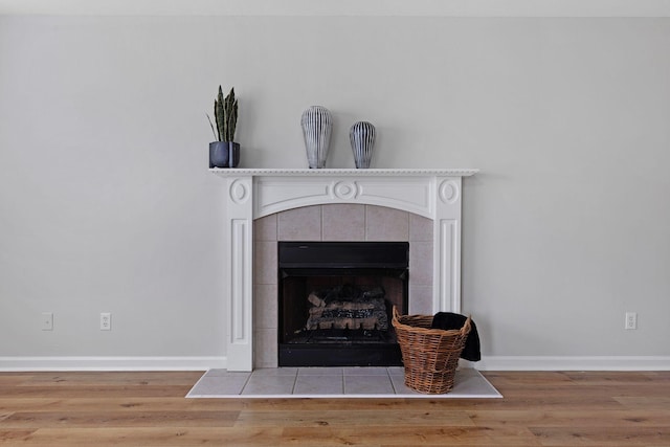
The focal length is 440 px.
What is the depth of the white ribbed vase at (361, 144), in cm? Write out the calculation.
Edge pixels: (362, 121), (362, 168)
Physical span ≈ 30.2 cm
Apparent span = 168 − 121 = 47 px
Depth = focal length × physical span / apparent span = 440 × 30.2 / 47 = 282.7 cm
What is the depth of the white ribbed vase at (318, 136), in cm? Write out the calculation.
Edge pixels: (316, 105), (316, 168)
Physical span ≈ 40.0 cm
Apparent span = 168 − 105 = 63 px
Depth = focal length × physical span / apparent span = 440 × 40.0 / 63 = 279.4 cm
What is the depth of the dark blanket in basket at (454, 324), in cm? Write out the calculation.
Edge pixels: (435, 313), (480, 360)
Physical span ≈ 39.2 cm
Apparent span = √((480 − 435)² + (360 − 313)²) = 65 px
Depth = focal length × physical span / apparent span = 440 × 39.2 / 65 = 265.4 cm
